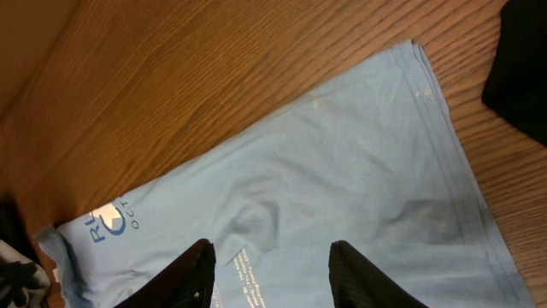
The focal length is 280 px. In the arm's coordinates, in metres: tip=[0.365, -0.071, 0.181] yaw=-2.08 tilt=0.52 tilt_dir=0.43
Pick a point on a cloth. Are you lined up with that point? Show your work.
Cloth: pixel (346, 169)
Where the gripper would land: (355, 166)
Error right in the image ≈ -0.008 m
Error up in the image ≈ -0.004 m
Image right, in the arm's axes = (cos(yaw), sin(yaw)) = (cos(-2.08), sin(-2.08)) = (-0.487, -0.873)
Image up, in the arm's axes = (-sin(yaw), cos(yaw)) = (0.873, -0.487)
Move = error right × image right + error up × image up = -0.008 × (-0.487, -0.873) + (-0.004) × (0.873, -0.487) = (0.000, 0.009) m
Goal = tip + move = (0.365, -0.071) + (0.000, 0.009) = (0.365, -0.062) m
Length of the move = √(0.000² + 0.009²) = 0.009 m
Lined up (within 0.02 m)? 0.009 < 0.02, so yes
